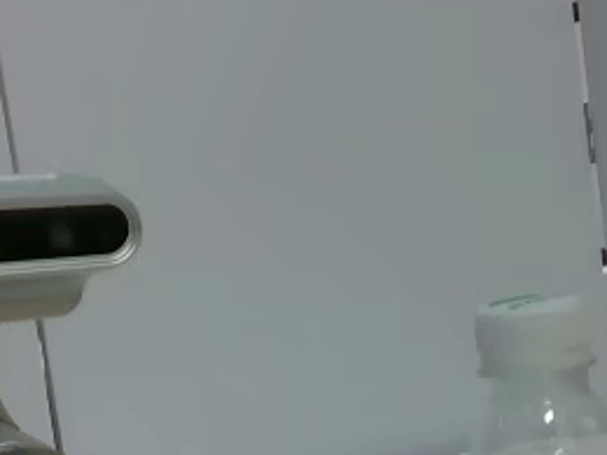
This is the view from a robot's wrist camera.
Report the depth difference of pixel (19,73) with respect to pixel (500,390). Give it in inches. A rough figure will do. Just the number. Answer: 19
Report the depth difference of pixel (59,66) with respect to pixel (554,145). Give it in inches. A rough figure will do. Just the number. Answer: -5
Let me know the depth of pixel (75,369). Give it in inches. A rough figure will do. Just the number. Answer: 35
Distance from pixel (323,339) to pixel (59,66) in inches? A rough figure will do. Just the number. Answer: 10
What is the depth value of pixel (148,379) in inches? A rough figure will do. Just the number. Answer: 35
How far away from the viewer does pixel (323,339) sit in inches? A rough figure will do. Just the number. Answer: 37
